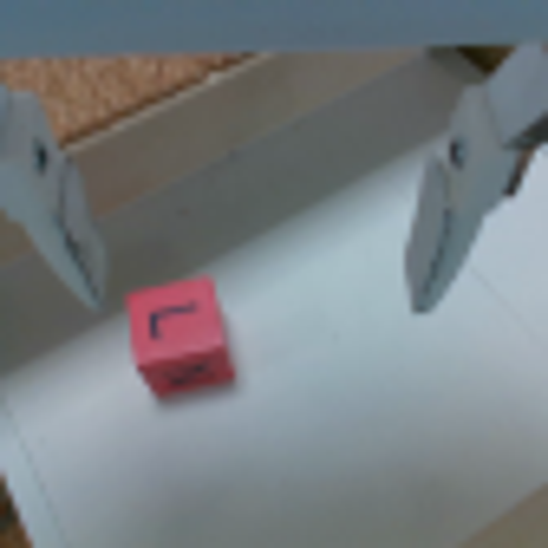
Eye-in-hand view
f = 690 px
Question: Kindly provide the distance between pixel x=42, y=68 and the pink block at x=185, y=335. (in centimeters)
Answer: About 11.1 centimeters.

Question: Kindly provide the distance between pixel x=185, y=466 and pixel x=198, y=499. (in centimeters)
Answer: About 1.4 centimeters.

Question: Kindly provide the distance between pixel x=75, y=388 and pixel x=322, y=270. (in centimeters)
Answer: About 11.9 centimeters.

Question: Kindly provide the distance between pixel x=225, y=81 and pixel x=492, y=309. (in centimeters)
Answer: About 14.8 centimeters.

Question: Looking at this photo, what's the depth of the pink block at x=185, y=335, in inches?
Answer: Close to 10.4 inches.

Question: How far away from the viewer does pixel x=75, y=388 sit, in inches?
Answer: 11.5 inches, roughly.

